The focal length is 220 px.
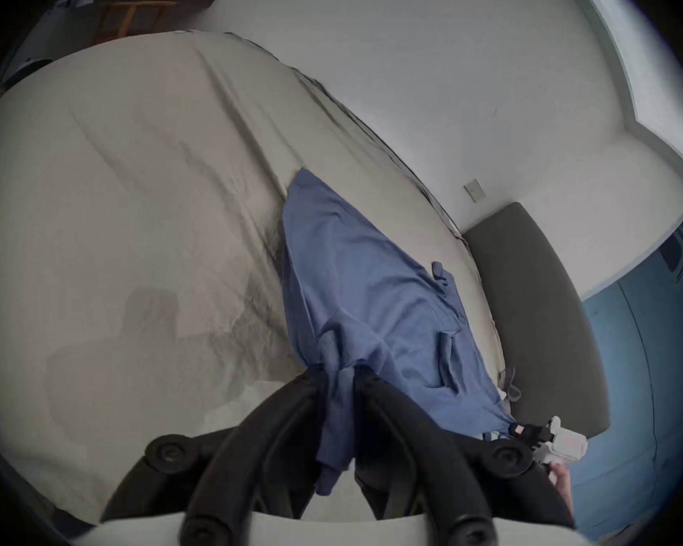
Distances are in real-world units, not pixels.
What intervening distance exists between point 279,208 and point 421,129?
3.727ft

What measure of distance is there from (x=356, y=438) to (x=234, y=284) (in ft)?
0.645

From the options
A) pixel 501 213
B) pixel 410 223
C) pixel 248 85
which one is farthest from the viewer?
pixel 501 213

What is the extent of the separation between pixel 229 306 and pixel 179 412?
4.62 inches

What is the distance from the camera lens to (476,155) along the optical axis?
106.9cm

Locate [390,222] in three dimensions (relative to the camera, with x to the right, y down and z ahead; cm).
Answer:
(13.6, -13.8, 59.4)

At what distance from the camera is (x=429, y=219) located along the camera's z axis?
3.045 feet

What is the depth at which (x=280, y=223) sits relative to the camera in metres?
0.311

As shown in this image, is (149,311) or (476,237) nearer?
(149,311)

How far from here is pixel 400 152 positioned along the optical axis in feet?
3.806

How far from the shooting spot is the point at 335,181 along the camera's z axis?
1.597 feet

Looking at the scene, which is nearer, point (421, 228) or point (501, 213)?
point (421, 228)

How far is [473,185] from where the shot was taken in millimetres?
1225

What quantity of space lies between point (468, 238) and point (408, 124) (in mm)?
905

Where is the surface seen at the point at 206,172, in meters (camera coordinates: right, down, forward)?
(-0.187, -0.139, 0.251)

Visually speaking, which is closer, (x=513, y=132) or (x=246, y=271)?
(x=246, y=271)

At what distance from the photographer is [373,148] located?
2.898 feet

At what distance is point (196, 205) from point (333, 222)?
204 millimetres

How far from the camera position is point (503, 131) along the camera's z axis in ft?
2.944

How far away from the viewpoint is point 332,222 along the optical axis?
1.130 ft

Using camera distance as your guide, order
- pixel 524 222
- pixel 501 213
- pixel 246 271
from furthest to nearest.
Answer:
pixel 501 213 → pixel 524 222 → pixel 246 271

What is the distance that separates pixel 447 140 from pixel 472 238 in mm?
713

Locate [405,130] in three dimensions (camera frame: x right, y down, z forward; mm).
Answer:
(360, -796, 1051)
